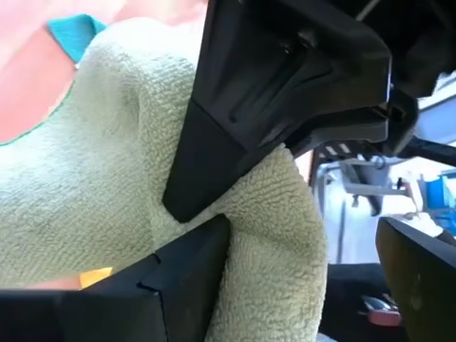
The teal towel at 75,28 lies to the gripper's left.
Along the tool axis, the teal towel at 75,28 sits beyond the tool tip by 0.287 metres.
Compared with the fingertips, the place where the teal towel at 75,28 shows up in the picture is higher.
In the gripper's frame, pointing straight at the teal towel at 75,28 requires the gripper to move up.
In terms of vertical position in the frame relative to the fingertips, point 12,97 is further up.
